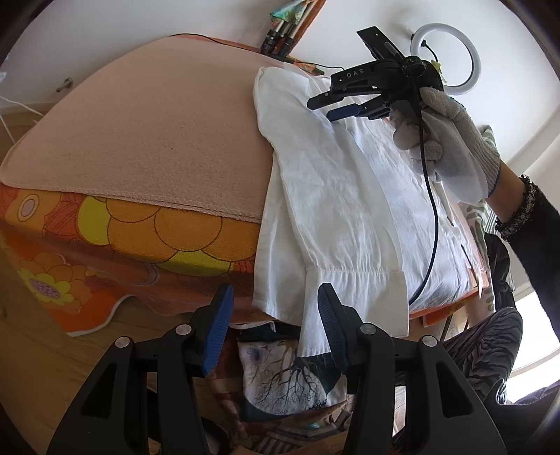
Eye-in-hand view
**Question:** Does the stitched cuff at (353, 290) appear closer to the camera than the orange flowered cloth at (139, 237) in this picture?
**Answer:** No

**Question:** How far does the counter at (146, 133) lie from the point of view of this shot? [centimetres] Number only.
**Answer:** 14

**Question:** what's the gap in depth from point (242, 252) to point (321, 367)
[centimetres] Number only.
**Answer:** 28

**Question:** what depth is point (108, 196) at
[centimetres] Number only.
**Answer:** 10

